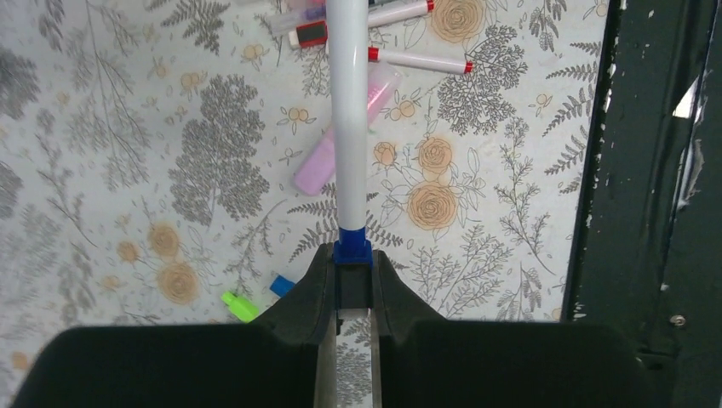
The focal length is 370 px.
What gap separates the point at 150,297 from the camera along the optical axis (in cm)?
33.7

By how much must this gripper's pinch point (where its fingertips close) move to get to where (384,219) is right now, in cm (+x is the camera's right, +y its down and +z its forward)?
(2.0, -0.9, 15.4)

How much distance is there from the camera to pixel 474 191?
29.2 cm

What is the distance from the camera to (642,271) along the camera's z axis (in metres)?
0.286

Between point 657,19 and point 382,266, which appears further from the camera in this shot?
point 657,19

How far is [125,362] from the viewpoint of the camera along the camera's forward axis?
0.032 meters

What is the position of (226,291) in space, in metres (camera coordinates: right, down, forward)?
(-0.120, 0.075, 0.323)

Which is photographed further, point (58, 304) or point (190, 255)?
point (58, 304)

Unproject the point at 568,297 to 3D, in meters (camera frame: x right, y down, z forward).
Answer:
(0.168, 0.074, 0.297)

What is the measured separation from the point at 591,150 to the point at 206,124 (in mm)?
310

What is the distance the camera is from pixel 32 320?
0.355 meters

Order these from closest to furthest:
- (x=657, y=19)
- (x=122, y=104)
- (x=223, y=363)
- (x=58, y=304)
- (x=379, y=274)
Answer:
1. (x=223, y=363)
2. (x=379, y=274)
3. (x=657, y=19)
4. (x=122, y=104)
5. (x=58, y=304)

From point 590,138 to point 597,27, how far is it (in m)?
0.081

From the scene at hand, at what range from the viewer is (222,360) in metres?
0.033

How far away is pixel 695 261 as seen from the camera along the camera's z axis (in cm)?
27.8

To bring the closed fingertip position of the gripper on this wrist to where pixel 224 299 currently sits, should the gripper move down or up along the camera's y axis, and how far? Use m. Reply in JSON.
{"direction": "down", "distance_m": 0.062}

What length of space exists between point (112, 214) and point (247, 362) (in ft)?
1.190

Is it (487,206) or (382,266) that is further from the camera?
(487,206)

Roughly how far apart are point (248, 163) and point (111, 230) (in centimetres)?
14.7

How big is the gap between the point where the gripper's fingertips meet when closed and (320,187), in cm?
14.7

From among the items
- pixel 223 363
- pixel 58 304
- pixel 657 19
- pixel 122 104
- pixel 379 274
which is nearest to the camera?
pixel 223 363

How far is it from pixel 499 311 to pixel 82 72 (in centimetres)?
41.0

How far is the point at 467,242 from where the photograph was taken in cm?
29.9

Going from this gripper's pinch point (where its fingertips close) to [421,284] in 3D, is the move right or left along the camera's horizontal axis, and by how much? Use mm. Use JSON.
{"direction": "right", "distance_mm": 51}

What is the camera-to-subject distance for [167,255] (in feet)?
1.080

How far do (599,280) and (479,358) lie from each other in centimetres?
31.9

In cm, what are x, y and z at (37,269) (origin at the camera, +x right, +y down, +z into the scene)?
(-31.0, 5.8, 34.6)
